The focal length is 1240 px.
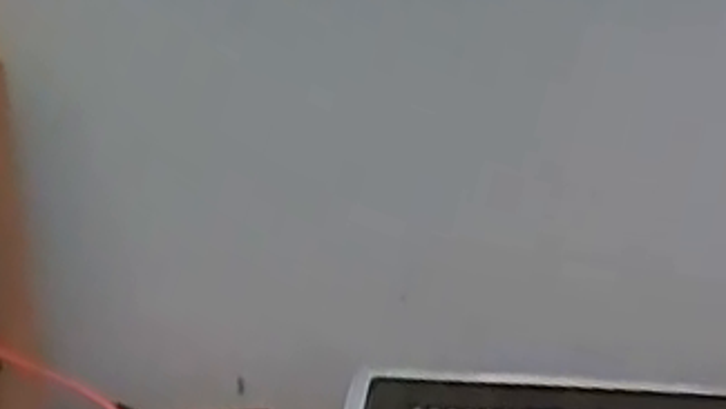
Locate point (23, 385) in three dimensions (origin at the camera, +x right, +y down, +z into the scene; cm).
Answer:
(-43.5, 23.2, 155.1)

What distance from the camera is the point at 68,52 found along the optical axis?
49.26 inches

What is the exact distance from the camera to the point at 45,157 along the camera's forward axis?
1.43 meters

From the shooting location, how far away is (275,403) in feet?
5.47

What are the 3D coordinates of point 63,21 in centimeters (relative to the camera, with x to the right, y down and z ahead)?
(-29.9, -18.3, 122.4)

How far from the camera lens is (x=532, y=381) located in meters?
1.33

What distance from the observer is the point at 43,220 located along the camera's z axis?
60.24 inches

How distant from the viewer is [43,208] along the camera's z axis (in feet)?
4.95

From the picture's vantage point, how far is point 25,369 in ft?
5.04

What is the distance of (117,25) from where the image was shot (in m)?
1.14

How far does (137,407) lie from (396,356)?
1.830 feet

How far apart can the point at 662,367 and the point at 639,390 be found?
0.05m

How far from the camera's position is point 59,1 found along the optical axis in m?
1.20

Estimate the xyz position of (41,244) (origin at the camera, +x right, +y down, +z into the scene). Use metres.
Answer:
(-0.414, 0.051, 1.567)
